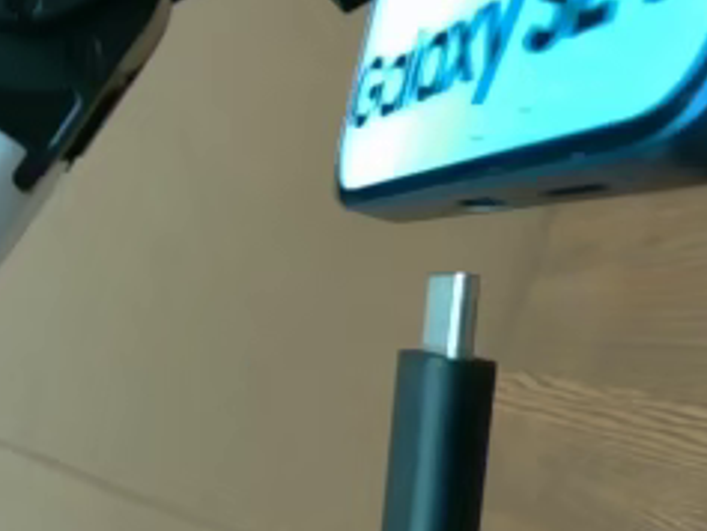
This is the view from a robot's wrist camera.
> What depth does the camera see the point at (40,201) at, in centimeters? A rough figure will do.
23 centimeters
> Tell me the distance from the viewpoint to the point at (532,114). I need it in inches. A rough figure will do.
3 inches
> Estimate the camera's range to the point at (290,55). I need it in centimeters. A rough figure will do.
89 centimeters
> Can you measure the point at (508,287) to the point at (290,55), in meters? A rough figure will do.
0.30 meters
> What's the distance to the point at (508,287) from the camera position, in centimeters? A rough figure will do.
94 centimeters
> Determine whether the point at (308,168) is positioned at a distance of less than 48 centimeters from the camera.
nope
